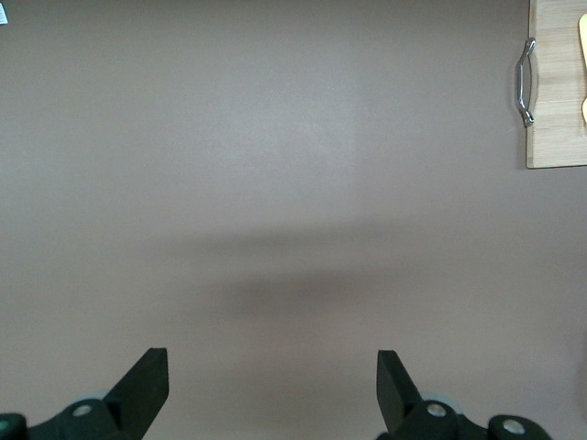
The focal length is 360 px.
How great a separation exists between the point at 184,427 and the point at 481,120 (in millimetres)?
656

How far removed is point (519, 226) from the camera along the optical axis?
0.530 m

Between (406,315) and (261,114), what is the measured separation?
1.219 feet

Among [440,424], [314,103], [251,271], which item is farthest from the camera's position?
[251,271]

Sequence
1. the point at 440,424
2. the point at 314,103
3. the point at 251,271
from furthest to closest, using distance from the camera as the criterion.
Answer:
the point at 251,271
the point at 314,103
the point at 440,424

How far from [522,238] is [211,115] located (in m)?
0.494

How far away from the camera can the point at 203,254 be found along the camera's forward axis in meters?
0.528

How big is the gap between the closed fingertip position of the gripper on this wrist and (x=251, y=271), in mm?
373

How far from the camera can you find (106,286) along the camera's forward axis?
1.747 ft

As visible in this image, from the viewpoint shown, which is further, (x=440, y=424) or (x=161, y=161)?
(x=161, y=161)

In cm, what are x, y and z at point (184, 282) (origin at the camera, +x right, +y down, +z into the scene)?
(-16.8, 8.8, 53.4)

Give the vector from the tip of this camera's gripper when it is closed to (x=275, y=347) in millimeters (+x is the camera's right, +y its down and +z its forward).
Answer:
(-22, 130, 386)

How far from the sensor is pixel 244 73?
0.493 metres

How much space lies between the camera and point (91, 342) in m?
0.545

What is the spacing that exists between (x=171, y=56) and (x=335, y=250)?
0.359m

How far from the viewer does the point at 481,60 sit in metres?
0.496

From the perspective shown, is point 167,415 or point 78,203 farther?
point 167,415

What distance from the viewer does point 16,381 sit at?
55.2 cm

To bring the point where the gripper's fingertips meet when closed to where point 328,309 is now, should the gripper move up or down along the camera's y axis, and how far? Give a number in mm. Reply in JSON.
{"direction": "down", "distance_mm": 68}

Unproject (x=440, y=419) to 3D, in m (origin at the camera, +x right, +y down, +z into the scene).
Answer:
(0.041, 0.055, 0.099)

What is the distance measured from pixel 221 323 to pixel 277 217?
184 millimetres

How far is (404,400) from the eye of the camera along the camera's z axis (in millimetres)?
114

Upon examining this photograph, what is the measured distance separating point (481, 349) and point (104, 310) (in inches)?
23.16

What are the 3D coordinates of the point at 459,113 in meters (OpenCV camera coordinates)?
(0.234, -0.159, 0.506)

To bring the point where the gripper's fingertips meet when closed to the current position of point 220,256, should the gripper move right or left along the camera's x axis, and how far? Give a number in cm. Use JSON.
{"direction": "left", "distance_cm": 10.2}

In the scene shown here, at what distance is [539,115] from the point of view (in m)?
0.504

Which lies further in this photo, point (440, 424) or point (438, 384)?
point (438, 384)
